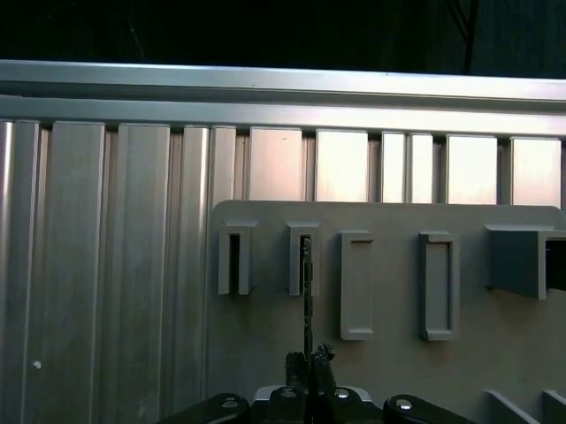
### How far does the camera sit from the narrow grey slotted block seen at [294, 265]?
Roughly 188 millimetres from the viewpoint.

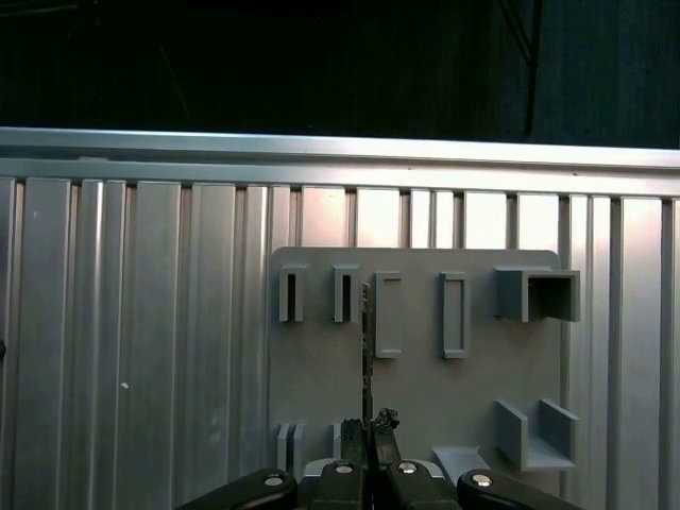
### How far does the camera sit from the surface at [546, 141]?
Roughly 1141 millimetres from the viewpoint.

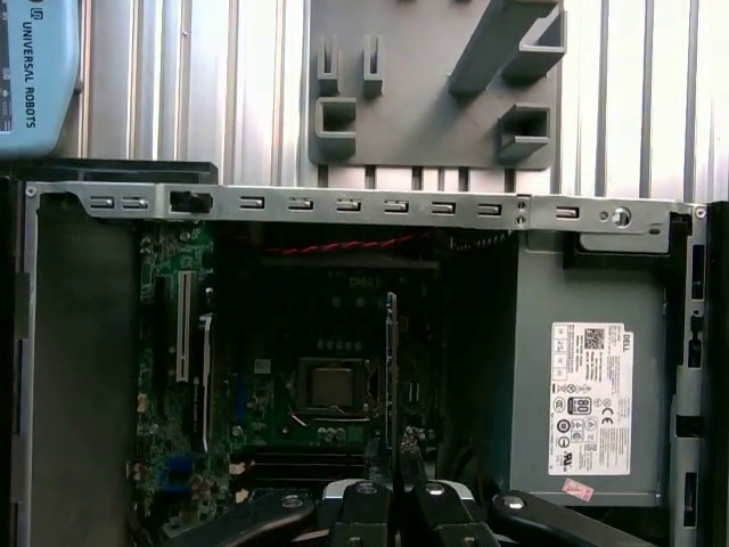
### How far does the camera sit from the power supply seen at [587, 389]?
Roughly 227 millimetres from the viewpoint.

